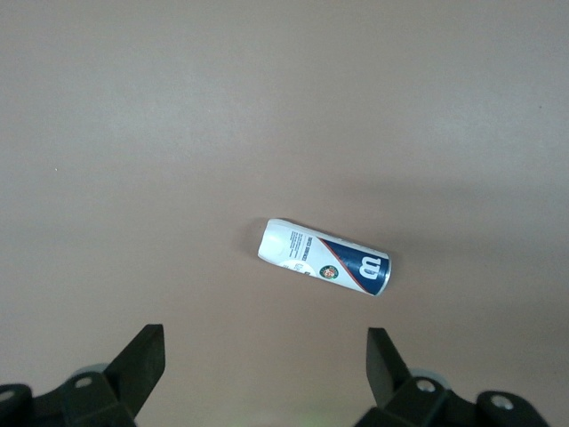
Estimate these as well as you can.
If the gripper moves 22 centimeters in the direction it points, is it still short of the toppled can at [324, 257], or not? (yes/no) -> Yes.
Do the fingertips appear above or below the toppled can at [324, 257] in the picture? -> The fingertips appear below the toppled can at [324, 257] in the picture.
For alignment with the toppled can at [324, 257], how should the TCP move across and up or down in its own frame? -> Aligning the claw with the toppled can at [324, 257] in the gripper frame takes 6.9 centimeters to the right and 3.5 centimeters down.
